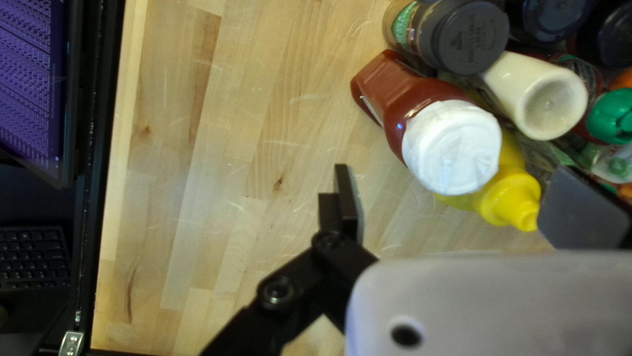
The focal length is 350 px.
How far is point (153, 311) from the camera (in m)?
0.427
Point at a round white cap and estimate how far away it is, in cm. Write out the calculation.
Pixel: (451, 142)
Endpoints: (402, 141), (499, 153)
Span in pixels = sqrt((499 - 402)^2 + (153 - 141)^2) = 98 px
Real span: about 5.3 cm
Distance = focal length * real span / span in pixels = 350 * 5.3 / 98 = 18.9 cm
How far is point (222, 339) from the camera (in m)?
0.092
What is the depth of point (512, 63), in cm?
20.2
